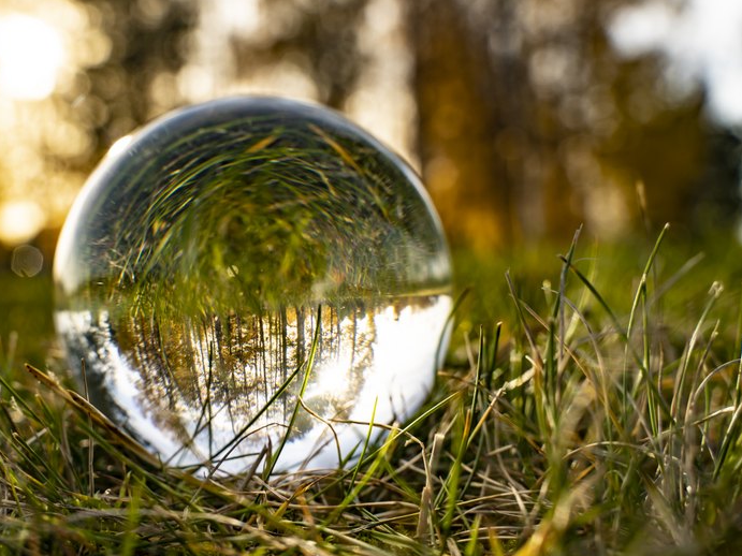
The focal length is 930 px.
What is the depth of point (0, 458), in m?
0.176
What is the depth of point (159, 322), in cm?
18.6
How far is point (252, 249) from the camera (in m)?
0.188
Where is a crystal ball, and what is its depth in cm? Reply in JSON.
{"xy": [255, 289], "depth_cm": 18.6}
